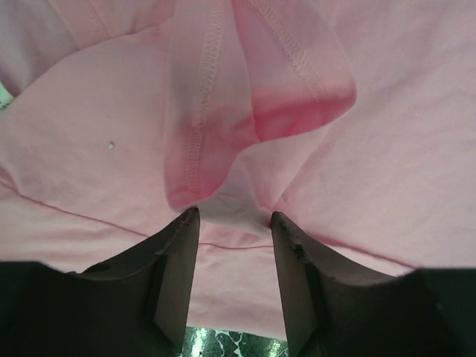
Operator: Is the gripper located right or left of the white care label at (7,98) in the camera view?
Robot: right
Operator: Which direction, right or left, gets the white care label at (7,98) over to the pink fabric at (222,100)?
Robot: right
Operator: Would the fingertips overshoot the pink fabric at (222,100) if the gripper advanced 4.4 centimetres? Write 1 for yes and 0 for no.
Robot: 0
